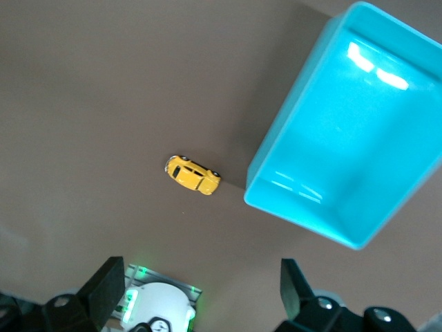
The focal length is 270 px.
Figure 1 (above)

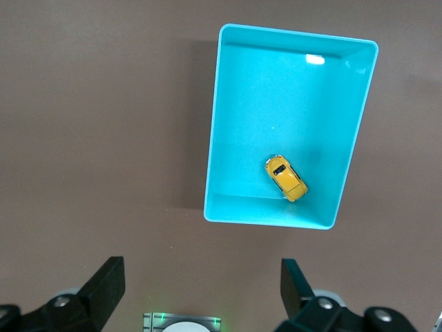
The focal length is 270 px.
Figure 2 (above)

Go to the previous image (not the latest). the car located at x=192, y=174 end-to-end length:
110 millimetres.
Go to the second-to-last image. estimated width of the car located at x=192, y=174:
49 millimetres.
